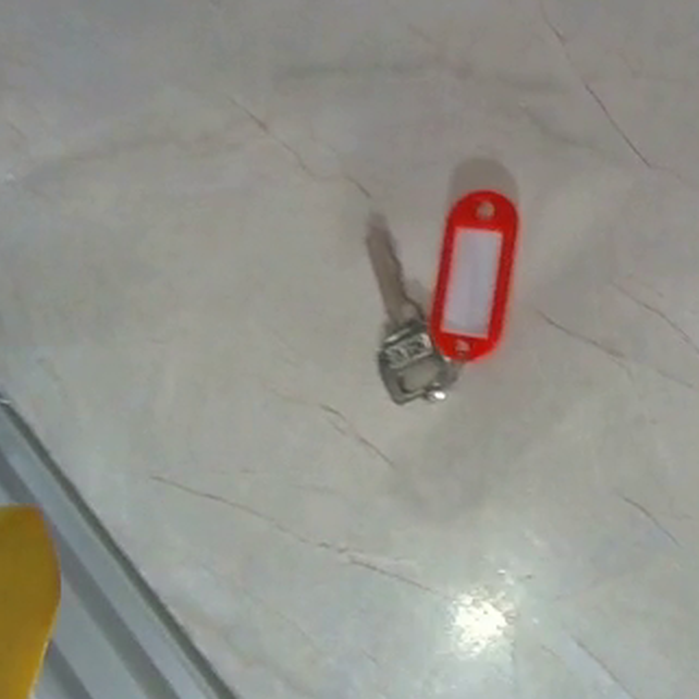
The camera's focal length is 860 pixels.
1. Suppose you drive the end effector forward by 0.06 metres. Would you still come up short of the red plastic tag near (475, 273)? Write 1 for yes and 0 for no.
1
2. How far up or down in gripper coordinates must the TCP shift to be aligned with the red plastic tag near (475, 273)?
0.046 metres down.
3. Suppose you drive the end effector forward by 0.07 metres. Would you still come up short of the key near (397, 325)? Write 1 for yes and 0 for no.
1
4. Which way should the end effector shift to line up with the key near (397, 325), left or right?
Left.
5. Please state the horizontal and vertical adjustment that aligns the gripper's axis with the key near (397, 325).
0.023 metres left and 0.066 metres down.
